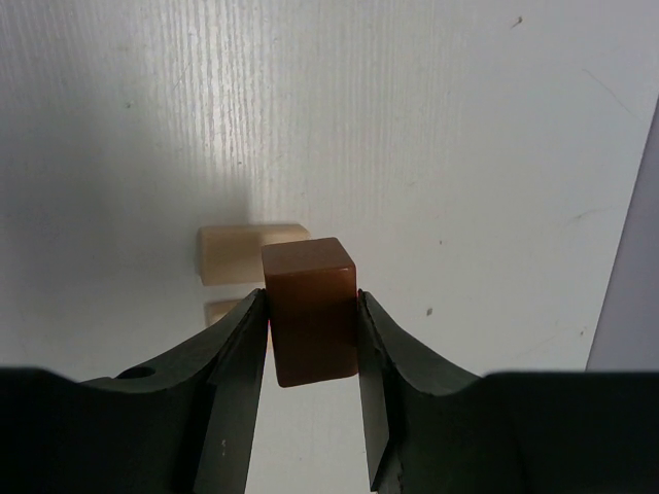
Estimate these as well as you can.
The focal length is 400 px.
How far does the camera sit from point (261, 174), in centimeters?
22.2 cm

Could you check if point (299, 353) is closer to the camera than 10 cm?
no

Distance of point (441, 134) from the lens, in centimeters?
26.0 cm

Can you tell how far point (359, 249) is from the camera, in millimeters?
264 mm

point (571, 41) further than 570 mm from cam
no

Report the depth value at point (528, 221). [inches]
12.6 in

